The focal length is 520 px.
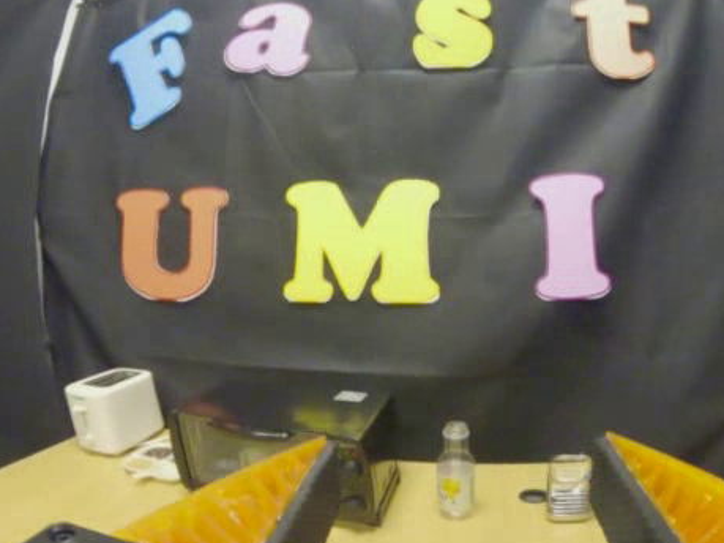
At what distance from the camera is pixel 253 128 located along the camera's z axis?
45.59 inches

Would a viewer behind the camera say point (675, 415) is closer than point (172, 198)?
Yes

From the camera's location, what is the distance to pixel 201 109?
1.151 m

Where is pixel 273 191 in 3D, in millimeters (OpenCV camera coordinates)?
(-210, -206, 1150)

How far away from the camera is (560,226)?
3.302 feet

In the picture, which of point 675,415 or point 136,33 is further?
point 136,33

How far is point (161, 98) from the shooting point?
112.8 centimetres

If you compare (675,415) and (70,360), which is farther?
(70,360)

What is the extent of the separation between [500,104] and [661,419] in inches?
35.17

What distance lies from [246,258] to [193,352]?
288 mm

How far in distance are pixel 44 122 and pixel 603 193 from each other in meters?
1.375

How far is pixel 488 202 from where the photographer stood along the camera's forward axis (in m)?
1.049

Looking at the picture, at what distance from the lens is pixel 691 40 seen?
0.891m

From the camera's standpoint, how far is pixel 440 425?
42.09 inches

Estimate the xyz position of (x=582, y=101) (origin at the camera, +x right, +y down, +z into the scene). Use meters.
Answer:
(0.480, -0.431, 0.984)

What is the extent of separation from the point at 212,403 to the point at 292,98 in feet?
2.611

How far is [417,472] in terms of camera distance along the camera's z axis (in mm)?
914

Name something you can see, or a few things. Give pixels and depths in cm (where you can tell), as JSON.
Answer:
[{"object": "small bottle", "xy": [456, 472], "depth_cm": 72.0}, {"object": "small plate", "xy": [153, 455], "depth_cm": 92.6}, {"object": "glass cup", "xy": [568, 485]}, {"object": "oven", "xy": [279, 436], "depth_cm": 71.2}]
